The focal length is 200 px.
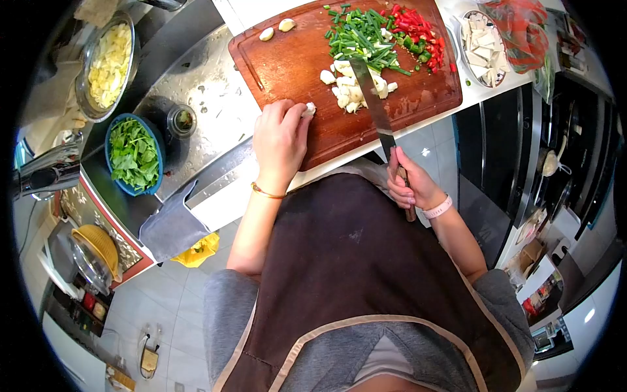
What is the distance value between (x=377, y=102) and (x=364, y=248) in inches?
9.73

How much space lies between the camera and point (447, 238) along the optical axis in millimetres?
314

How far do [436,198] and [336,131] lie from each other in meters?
0.217

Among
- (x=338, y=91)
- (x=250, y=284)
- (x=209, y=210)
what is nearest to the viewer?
(x=250, y=284)

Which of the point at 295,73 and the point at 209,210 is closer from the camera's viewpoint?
the point at 295,73

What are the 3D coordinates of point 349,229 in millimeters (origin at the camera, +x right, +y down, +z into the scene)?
(44, 54, 306)

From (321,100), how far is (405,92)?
158 millimetres

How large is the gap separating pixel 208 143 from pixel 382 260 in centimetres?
56.2

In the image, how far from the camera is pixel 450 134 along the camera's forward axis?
1214mm

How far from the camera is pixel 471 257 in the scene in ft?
0.911

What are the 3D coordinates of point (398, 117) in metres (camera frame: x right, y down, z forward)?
(0.144, -0.145, 0.339)

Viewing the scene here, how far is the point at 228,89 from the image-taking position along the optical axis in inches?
17.83

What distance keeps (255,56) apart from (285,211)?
0.272 meters

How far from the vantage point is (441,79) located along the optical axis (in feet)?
0.986

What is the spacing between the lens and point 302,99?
0.991 feet

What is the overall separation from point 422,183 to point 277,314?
0.293m

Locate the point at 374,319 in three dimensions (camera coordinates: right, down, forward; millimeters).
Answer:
(50, 118, 159)

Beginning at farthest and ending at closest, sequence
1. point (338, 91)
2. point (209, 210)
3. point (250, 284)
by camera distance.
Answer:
point (209, 210), point (338, 91), point (250, 284)

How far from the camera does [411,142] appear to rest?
1348 mm

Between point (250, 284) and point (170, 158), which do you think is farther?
point (170, 158)

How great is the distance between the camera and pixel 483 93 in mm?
343

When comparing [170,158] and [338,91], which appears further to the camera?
[170,158]

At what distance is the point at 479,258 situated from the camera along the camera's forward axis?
0.911 ft
